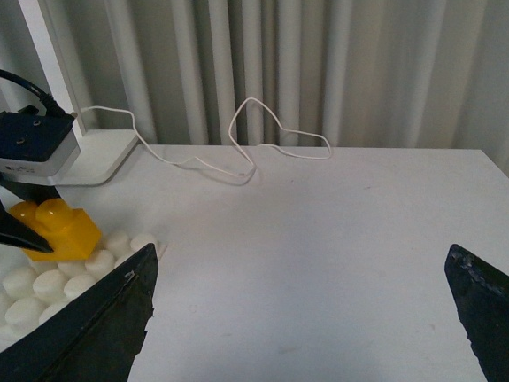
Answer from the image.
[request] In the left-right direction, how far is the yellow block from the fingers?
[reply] Left: 7.0 inches
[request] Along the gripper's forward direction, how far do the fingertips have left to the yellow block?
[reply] Roughly 6.3 inches
